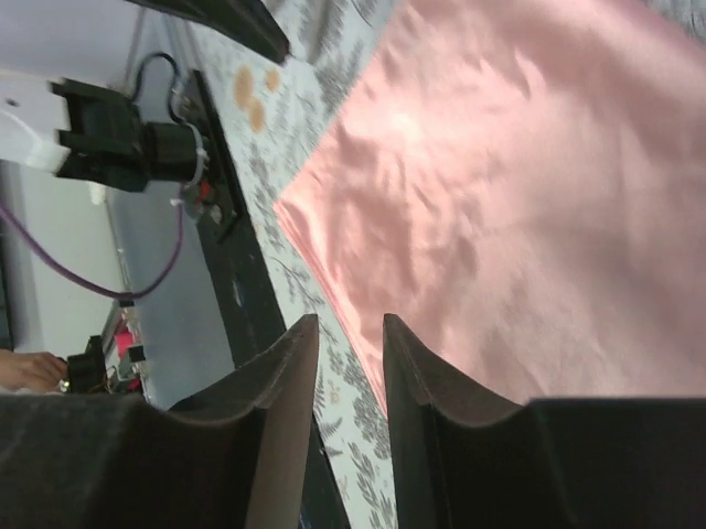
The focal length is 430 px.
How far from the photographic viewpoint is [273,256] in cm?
39.2

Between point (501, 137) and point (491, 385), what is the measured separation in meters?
0.126

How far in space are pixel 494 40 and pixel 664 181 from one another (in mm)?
103

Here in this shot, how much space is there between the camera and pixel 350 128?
292 millimetres

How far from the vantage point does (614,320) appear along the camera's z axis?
0.178 metres

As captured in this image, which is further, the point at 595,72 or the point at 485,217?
the point at 485,217

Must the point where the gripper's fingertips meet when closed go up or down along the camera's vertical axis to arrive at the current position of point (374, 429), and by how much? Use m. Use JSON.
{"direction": "down", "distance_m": 0.094}

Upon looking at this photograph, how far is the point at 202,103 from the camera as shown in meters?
0.473

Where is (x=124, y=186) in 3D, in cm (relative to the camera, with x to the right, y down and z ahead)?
(-22.7, -8.2, 42.5)

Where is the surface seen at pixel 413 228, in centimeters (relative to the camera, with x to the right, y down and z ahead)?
(3.5, -2.4, 25.8)

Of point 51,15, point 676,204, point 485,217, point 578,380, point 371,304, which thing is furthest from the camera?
point 51,15

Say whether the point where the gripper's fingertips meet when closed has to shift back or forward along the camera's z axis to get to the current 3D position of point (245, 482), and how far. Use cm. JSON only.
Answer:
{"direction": "back", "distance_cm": 9.3}

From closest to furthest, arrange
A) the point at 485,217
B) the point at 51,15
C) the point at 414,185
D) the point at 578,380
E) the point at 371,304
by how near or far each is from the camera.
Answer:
the point at 578,380 < the point at 485,217 < the point at 414,185 < the point at 371,304 < the point at 51,15

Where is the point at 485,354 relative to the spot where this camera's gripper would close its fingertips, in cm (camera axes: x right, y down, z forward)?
(7.1, 2.5, 7.7)

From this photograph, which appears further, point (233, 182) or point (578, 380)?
point (233, 182)

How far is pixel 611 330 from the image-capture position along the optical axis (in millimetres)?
179

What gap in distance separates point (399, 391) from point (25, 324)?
241.1 centimetres

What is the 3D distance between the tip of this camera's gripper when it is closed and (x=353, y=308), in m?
0.157

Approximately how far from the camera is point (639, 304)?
0.171 m

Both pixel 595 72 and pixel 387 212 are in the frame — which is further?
pixel 387 212

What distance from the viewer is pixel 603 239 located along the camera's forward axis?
0.180m

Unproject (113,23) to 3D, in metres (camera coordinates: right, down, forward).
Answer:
(-0.353, -0.361, 0.629)

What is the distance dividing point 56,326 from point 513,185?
2.359 m

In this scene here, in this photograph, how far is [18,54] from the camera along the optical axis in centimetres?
62.0

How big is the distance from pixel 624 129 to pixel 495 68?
2.71 inches

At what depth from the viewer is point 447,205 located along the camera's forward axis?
23.8 cm

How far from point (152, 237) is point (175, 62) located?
27.1 cm
